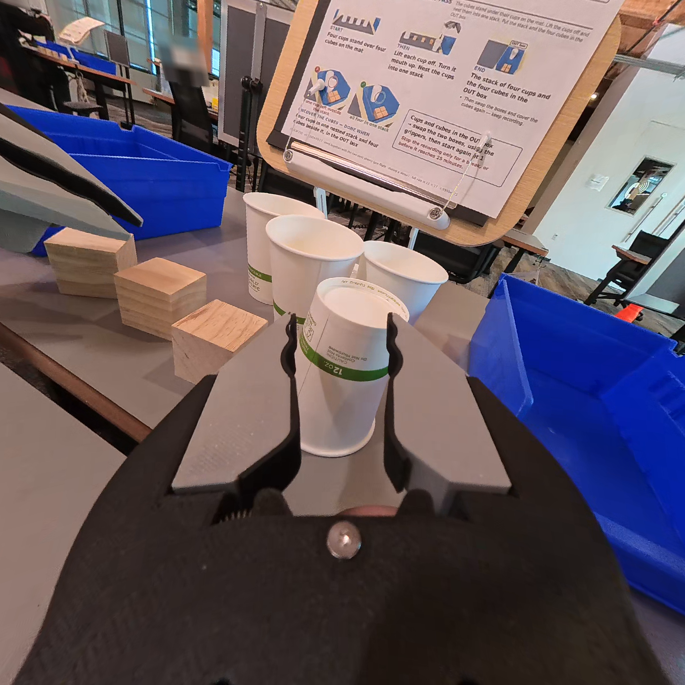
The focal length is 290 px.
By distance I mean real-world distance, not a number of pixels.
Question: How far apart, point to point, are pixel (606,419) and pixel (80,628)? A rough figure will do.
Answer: 48 centimetres

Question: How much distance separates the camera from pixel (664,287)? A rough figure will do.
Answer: 53 centimetres

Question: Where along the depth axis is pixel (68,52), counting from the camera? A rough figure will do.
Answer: 298 centimetres

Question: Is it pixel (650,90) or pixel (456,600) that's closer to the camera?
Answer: pixel (456,600)

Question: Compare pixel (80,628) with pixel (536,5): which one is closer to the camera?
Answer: pixel (80,628)

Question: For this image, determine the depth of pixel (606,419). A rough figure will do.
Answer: 35 centimetres

